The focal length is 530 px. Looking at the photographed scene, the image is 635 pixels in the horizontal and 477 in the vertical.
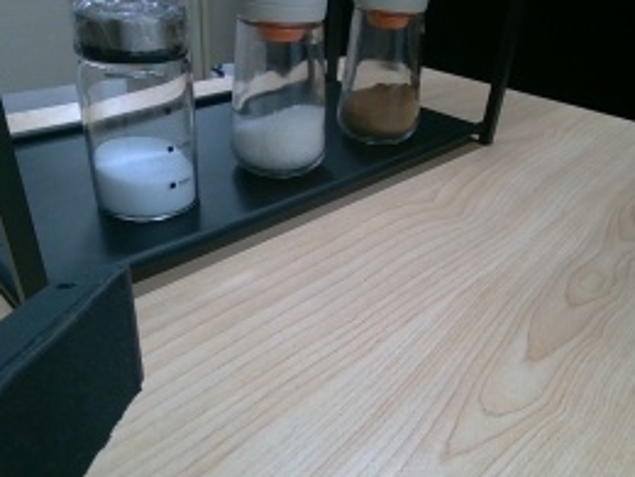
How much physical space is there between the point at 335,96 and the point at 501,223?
27.0cm

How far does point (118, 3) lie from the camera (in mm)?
282

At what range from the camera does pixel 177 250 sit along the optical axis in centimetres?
29.8

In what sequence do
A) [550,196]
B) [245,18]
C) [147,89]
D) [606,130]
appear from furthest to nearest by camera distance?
[606,130]
[550,196]
[245,18]
[147,89]

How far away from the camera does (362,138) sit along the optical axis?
1.513 feet

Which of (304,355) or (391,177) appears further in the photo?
(391,177)

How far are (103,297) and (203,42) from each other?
1.909 meters

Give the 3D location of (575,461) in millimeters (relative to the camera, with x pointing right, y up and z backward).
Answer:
(101, -88, -203)

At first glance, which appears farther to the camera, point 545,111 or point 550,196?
point 545,111

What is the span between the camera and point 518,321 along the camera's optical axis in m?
0.276

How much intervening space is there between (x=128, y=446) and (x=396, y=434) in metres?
0.103

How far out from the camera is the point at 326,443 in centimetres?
20.4

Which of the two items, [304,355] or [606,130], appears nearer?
[304,355]

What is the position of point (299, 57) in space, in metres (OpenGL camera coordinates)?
(-0.012, 0.121, -0.359)

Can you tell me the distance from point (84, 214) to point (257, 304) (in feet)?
0.442

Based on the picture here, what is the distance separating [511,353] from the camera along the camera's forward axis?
254 mm

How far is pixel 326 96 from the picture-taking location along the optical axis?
571 millimetres

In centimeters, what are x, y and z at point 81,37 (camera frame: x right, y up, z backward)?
(-11.9, 10.1, -27.4)

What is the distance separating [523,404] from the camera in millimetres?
226

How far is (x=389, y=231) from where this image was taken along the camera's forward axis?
13.91 inches

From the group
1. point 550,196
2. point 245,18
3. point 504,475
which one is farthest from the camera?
point 550,196

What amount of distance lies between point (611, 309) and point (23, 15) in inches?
61.90

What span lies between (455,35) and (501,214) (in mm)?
740
